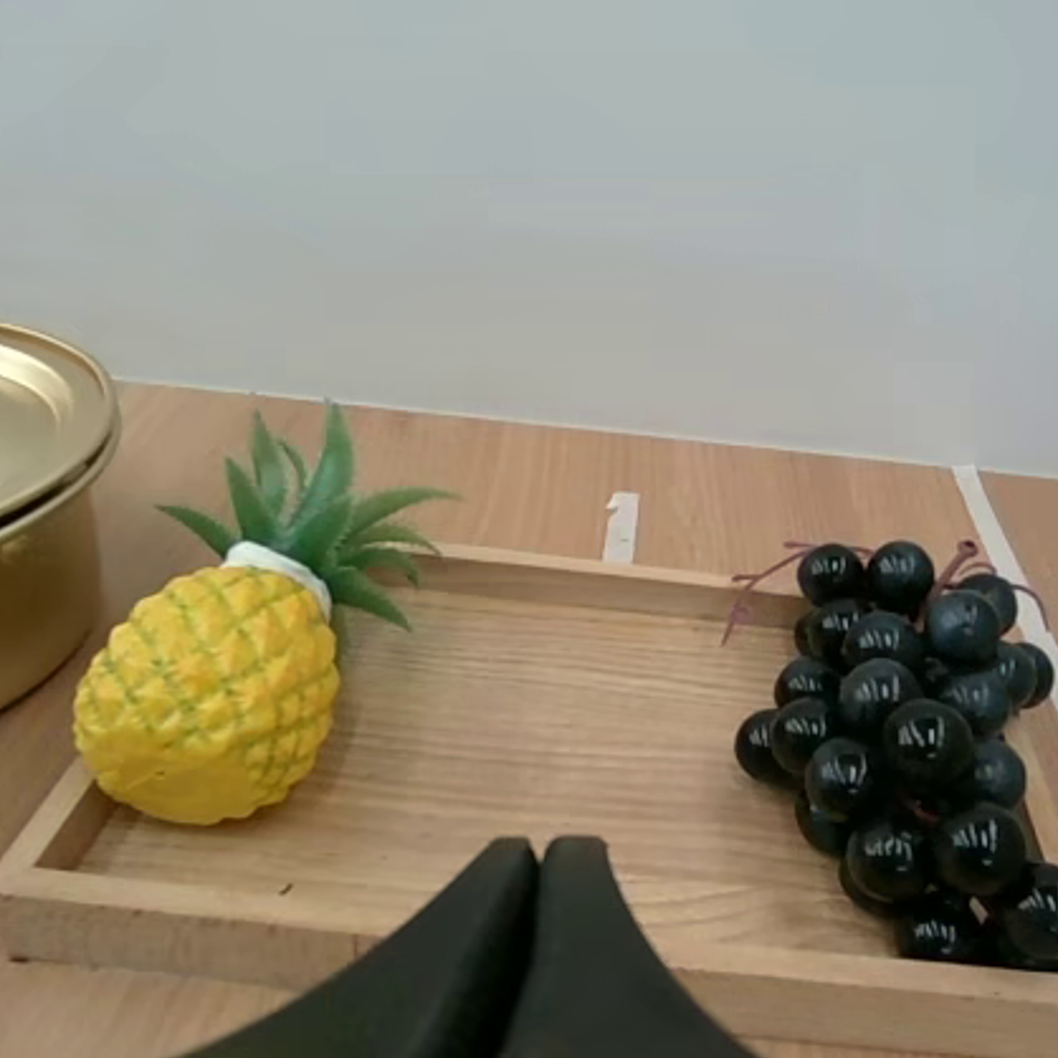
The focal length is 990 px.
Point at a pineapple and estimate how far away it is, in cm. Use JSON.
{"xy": [208, 694], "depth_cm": 22.4}
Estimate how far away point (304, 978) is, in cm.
23.0
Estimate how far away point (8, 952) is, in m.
0.232
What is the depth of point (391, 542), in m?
0.320
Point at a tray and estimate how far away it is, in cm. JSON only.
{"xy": [563, 697], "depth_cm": 31.1}
